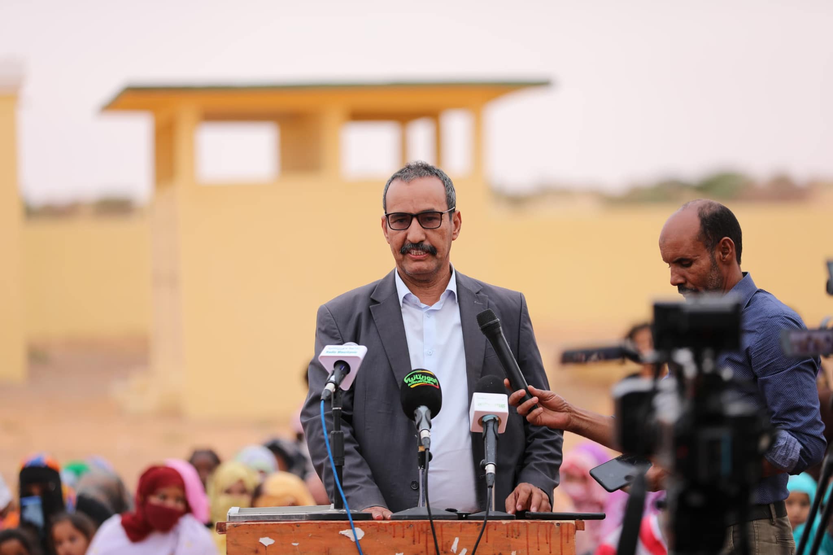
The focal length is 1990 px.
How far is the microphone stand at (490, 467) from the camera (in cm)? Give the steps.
Edge pixels: (491, 414), (491, 519)
Actual span parallel to the image plane ≈ 33.1 cm
Span in the image = 519 - 414 = 105 px
Distance = focal length * actual span / span in the image = 1990 * 33.1 / 105 = 627.3 cm
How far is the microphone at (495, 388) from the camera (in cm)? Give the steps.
Edge pixels: (483, 375), (483, 466)
Actual span parallel to the image plane ≈ 29.5 cm
Span in the image = 466 - 375 = 91 px
Distance = focal length * actual span / span in the image = 1990 * 29.5 / 91 = 645.1 cm
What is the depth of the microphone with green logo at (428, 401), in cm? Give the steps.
Edge pixels: (424, 369), (424, 448)
Actual span parallel to the image plane ≈ 25.2 cm
Span in the image = 448 - 369 = 79 px
Distance = focal length * actual span / span in the image = 1990 * 25.2 / 79 = 634.8 cm
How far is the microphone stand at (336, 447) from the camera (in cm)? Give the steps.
Edge pixels: (337, 387), (337, 508)
Actual span parallel to the image plane ≈ 38.5 cm
Span in the image = 508 - 387 = 121 px
Distance = focal length * actual span / span in the image = 1990 * 38.5 / 121 = 633.2 cm
